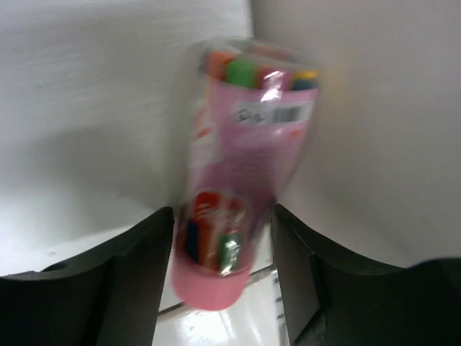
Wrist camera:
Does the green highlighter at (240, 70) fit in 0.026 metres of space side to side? yes
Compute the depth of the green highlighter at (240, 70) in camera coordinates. About 3.8 inches from the camera.
